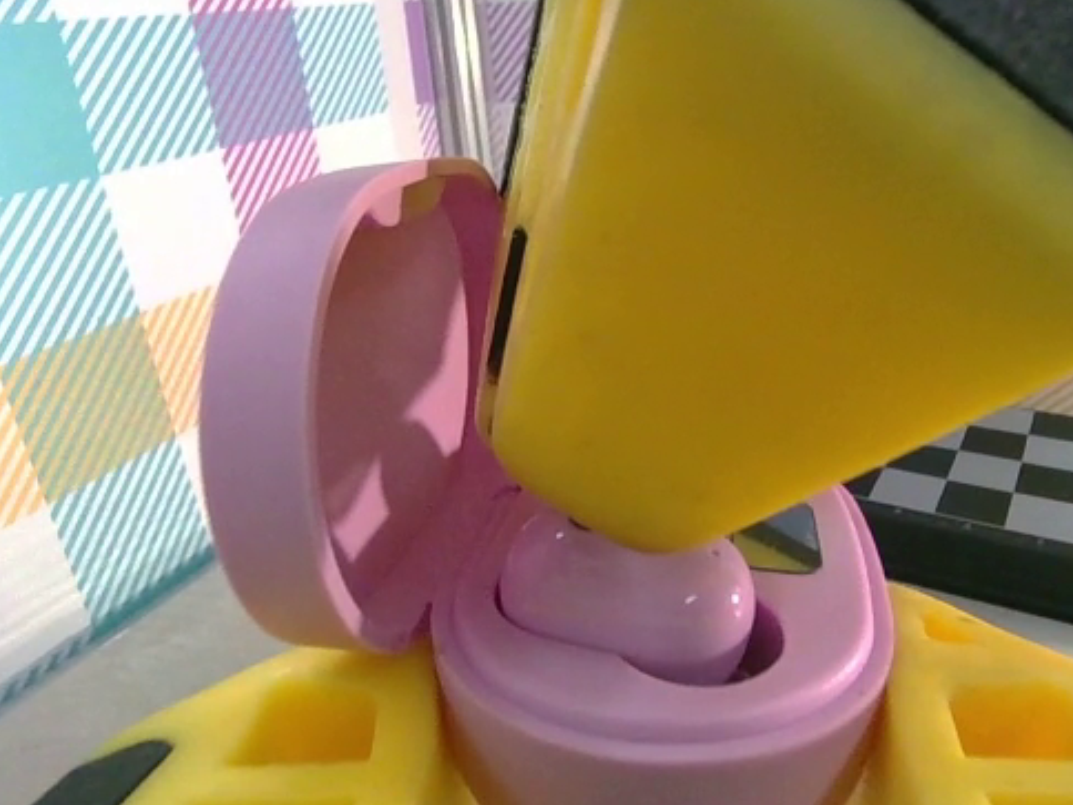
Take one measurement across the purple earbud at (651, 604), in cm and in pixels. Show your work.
Actual span ≈ 2.1 cm
Edge pixels: (498, 585), (751, 617)
Apparent span = √((751 - 498)² + (617 - 585)²) = 255 px
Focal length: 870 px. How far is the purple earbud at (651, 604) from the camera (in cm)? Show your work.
Distance from the camera = focal length × actual span / apparent span = 870 × 2.1 / 255 = 7.2 cm
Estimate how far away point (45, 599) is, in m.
0.505
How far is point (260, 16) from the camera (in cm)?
61.0
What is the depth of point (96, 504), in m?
0.529
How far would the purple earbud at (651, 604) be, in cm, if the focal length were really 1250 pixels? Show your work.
Distance from the camera = focal length × actual span / apparent span = 1250 × 2.1 / 255 = 10.3 cm
